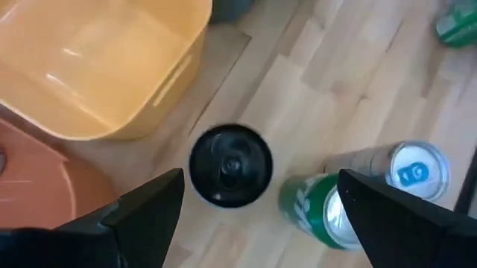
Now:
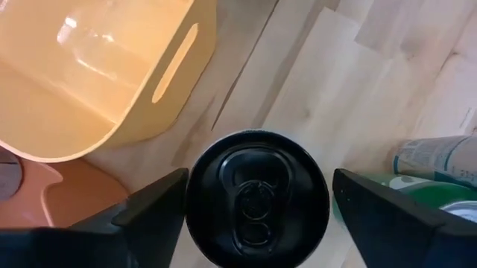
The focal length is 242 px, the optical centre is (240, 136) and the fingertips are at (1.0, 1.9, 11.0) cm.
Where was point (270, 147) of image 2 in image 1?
[242, 135]
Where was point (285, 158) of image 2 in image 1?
[250, 142]
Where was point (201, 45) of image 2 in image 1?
[189, 71]
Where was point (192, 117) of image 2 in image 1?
[172, 127]
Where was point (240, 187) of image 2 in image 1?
[224, 154]
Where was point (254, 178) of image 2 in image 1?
[233, 149]
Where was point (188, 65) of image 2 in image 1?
[178, 83]
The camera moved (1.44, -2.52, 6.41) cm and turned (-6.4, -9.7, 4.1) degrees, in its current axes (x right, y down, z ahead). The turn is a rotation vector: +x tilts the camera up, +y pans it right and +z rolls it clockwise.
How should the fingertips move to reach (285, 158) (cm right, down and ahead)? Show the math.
Match in image 1: (250, 142)
Lens distortion: small
With the camera's turn undone = (250, 142) rotated by (6.4, 9.7, -4.1) degrees = (291, 112)
Disparity in y = 112 − 158 = -46 px
Pixels from centre = 112 − 136 = -24 px
Depth = (focal length × move down − pixels from centre × move ahead) / disparity = (242 × (-2.52) − (-24) × 6.41) / (-46) = (-609.84 − (-153.84)) / (-46) = -456 / (-46) = 9.9 cm
Right of the camera = (x − centre x) × depth / focal length = (285 − 240) × 9.9 / 242 = 1.8 cm
Down from the camera = (y − centre y) × depth / focal length = (158 − 136) × 9.9 / 242 = 0.9 cm
Offset = (right, down, depth) − fingertips = (1.8, 0.9, 9.9) − (1.0, 1.9, 11.0) = (0.8, -1.0, -1.1) cm
Between the fingers? maybe
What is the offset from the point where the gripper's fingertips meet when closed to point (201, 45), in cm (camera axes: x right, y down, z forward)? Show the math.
Match in image 1: (189, 71)
Lens distortion: small
With the camera's turn undone = (189, 71) rotated by (6.4, 9.7, -4.1) degrees = (224, 45)
Disparity in x = 224 − 201 = 23 px
Pixels from centre = 224 − 240 = -16 px
Depth = (focal length × move right − pixels from centre × move ahead) / disparity = (242 × 1.44 − (-16) × 6.41) / 23 = (348.48 − (-102.56)) / 23 = 451.04 / 23 = 19.6 cm
Right of the camera = (x − centre x) × depth / focal length = (201 − 240) × 19.6 / 242 = -3.2 cm
Down from the camera = (y − centre y) × depth / focal length = (45 − 136) × 19.6 / 242 = -7.4 cm
Offset = (right, down, depth) − fingertips = (-3.2, -7.4, 19.6) − (1.0, 1.9, 11.0) = (-4.2, -9.3, 8.6) cm
Between the fingers? no
